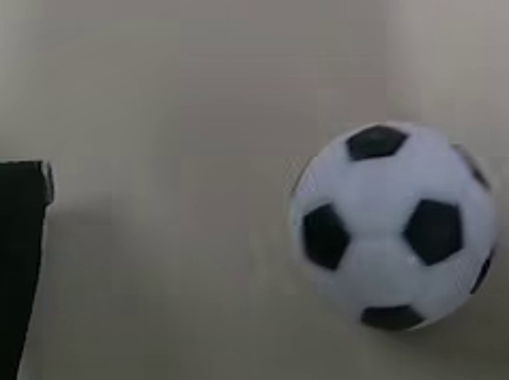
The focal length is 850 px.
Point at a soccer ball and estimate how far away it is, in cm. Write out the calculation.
Position in the image: (394, 226)
Endpoints: (323, 149), (472, 297)
Apparent span = √((472 - 323)² + (297 - 149)²) = 210 px
True span ≈ 2.3 cm
Distance from the camera = focal length · true span / apparent span = 850 · 2.3 / 210 = 9.3 cm
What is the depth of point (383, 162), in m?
0.090
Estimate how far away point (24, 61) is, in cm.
11.5
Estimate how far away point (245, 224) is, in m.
0.102
